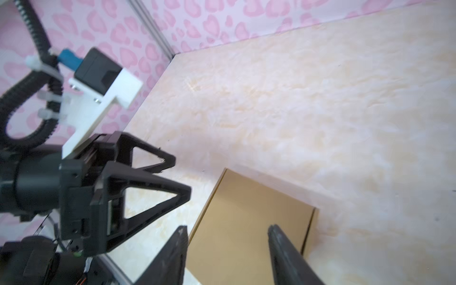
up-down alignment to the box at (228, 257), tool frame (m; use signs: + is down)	0.141
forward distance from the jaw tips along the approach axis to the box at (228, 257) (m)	0.068
